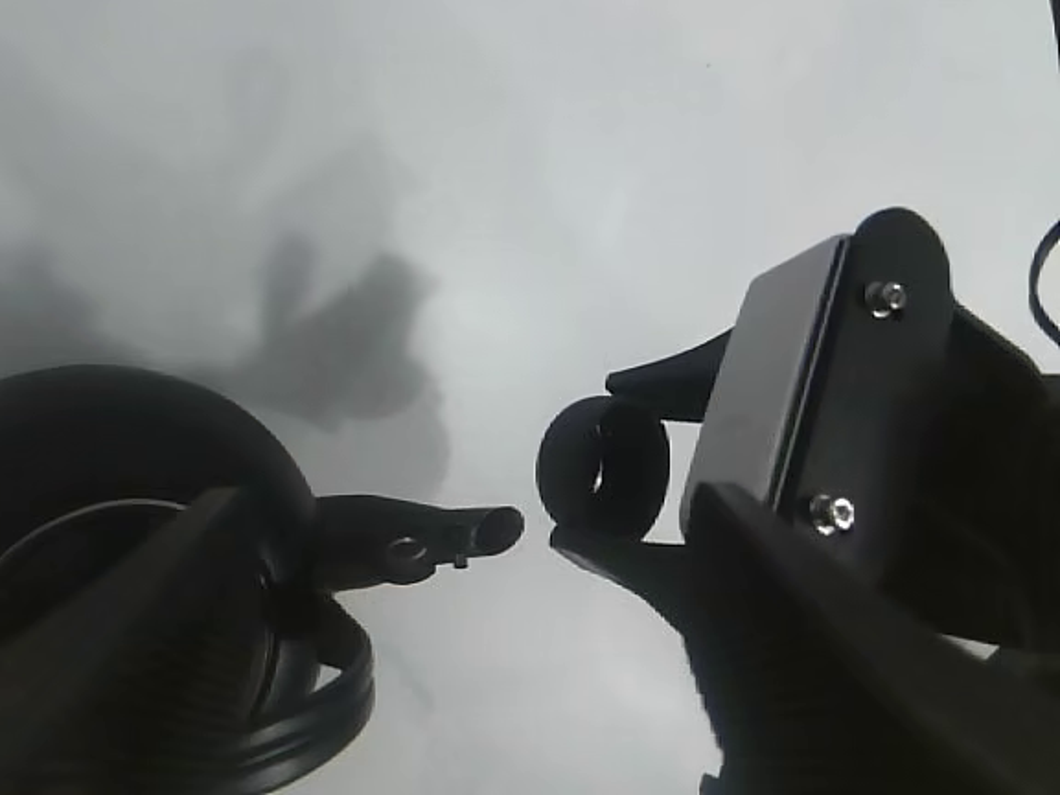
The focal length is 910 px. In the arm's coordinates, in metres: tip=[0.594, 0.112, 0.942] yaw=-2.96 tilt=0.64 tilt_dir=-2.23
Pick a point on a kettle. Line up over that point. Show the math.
Kettle: pixel (50, 501)
Where the gripper would land: (198, 449)
Error right in the picture ≈ -0.035 m
Error up in the picture ≈ -0.010 m
Picture right, in the arm's axes = (cos(yaw), sin(yaw)) = (cos(-2.96), sin(-2.96)) = (-0.984, -0.181)
Picture up, in the arm's axes = (-sin(yaw), cos(yaw)) = (0.181, -0.984)
Move = error right × picture right + error up × picture up = -0.035 × (-0.984, -0.181) + (-0.010) × (0.181, -0.984) = (0.033, 0.016) m
New position = tip + move = (0.594, 0.112) + (0.033, 0.016) = (0.627, 0.128) m
Length of the move = √(0.033² + 0.016²) = 0.037 m
Already lined up (within 0.02 m)? 0.037 ≥ 0.02, so no
